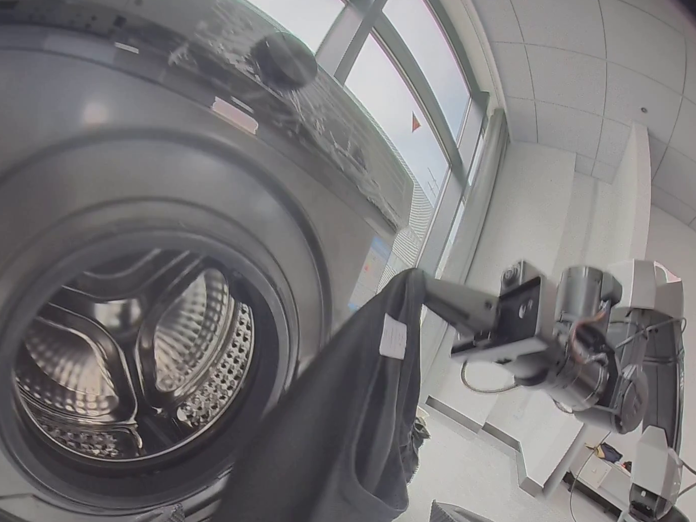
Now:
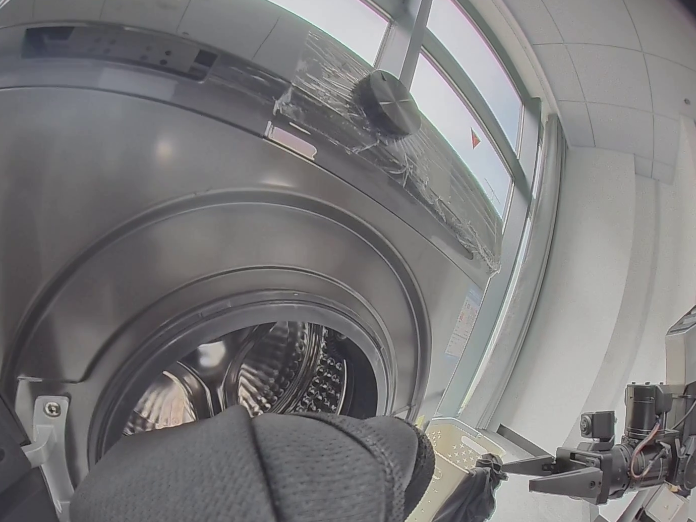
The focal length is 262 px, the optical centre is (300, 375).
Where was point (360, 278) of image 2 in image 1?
[253, 216]
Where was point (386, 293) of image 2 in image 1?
[281, 234]
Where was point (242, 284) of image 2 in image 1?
[132, 213]
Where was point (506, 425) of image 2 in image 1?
[435, 397]
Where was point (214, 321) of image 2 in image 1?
[100, 245]
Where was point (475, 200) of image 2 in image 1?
[381, 159]
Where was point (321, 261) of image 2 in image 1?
[211, 196]
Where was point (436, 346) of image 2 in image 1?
[340, 295]
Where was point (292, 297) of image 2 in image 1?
[181, 228]
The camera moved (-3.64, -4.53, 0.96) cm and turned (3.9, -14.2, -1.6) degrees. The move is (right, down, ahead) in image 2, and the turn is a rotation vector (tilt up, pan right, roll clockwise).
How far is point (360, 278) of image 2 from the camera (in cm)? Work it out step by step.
Match in image 1: (253, 216)
Lens distortion: too large to triangulate
Estimated depth ≈ 21.7 cm
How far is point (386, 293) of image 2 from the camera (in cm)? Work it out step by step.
Match in image 1: (281, 234)
Lens distortion: too large to triangulate
Estimated depth ≈ 23.8 cm
